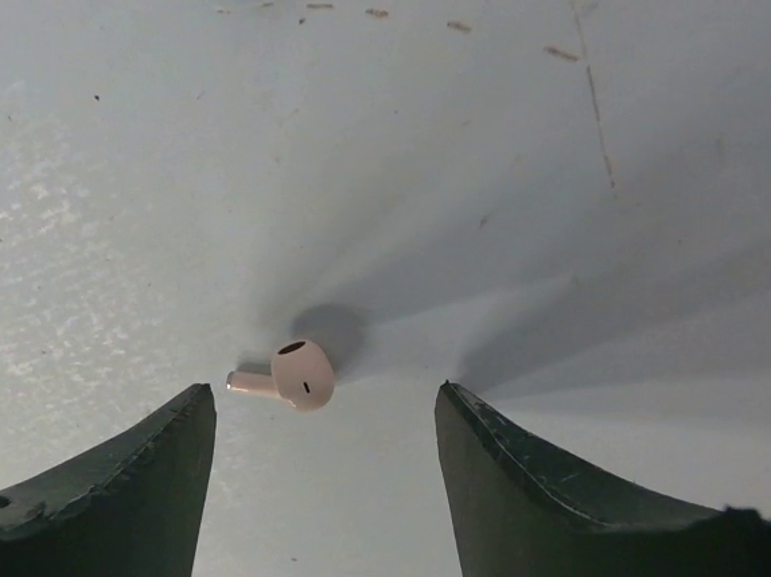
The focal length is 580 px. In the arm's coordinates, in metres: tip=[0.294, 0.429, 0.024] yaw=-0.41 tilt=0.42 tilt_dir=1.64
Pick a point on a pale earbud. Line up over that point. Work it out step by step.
Pale earbud: pixel (300, 382)
Spot straight below the gripper: (326, 390)
Error right in the image ≈ -0.006 m
Error up in the image ≈ 0.003 m
Image right, in the arm's axes = (cos(yaw), sin(yaw)) = (cos(-0.41), sin(-0.41)) = (0.917, -0.399)
Image up, in the arm's axes = (-sin(yaw), cos(yaw)) = (0.399, 0.917)
Move = error right × image right + error up × image up = -0.006 × (0.917, -0.399) + 0.003 × (0.399, 0.917) = (-0.004, 0.005) m
New position = tip + move = (0.294, 0.429) + (-0.004, 0.005) = (0.290, 0.434) m
Distance to move = √((-0.004)² + 0.005²) = 0.006 m
Lined up before moving (within 0.02 m)? 0.006 < 0.02, so yes
